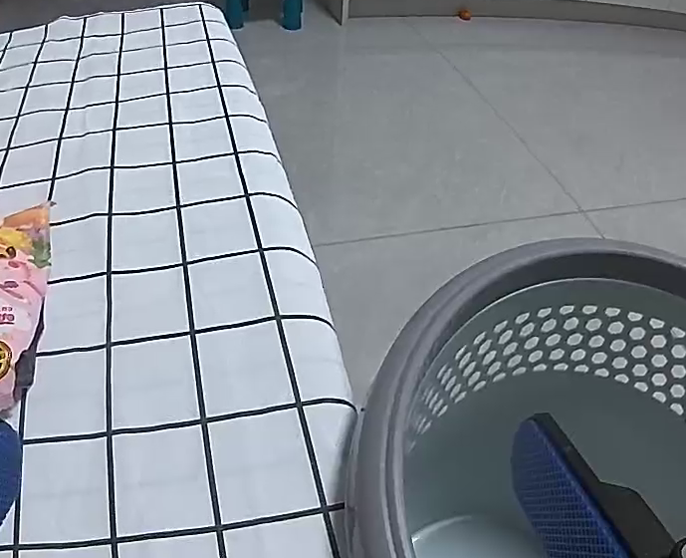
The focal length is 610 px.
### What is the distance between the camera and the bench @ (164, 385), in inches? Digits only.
9.7

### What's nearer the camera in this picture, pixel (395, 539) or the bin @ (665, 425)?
pixel (395, 539)

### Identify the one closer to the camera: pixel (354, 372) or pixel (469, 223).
pixel (354, 372)

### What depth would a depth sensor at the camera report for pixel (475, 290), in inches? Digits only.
10.2

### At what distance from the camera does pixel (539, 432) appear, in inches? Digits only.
4.1

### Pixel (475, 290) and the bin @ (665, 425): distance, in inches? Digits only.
7.2

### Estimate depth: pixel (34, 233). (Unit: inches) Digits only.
11.4

